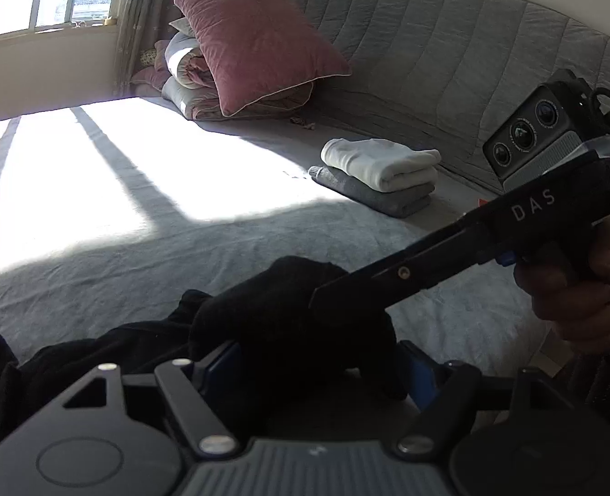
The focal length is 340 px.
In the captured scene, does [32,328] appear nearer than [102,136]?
Yes

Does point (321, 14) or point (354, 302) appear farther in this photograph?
point (321, 14)

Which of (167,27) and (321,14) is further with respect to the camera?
(167,27)

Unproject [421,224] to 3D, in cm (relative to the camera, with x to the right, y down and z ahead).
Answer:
(19.5, -4.0, 54.7)

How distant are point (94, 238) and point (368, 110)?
3.096 feet

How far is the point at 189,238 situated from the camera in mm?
388

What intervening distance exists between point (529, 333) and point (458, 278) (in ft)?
0.398

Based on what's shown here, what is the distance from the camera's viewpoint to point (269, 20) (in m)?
0.863

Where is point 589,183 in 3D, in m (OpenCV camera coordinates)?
(0.114, -0.028, 0.099)

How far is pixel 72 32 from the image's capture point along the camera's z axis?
1568 mm

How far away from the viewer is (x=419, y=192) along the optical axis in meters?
0.593

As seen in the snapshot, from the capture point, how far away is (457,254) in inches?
4.66

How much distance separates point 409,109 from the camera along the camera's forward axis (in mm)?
943

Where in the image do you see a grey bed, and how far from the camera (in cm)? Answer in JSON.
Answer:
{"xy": [137, 254], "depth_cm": 34.4}

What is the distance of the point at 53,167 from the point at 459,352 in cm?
74.1

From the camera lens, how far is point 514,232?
0.360ft

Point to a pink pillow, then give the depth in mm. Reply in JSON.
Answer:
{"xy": [256, 41], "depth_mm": 851}

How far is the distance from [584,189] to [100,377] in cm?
18.1

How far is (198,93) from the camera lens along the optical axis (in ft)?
3.290
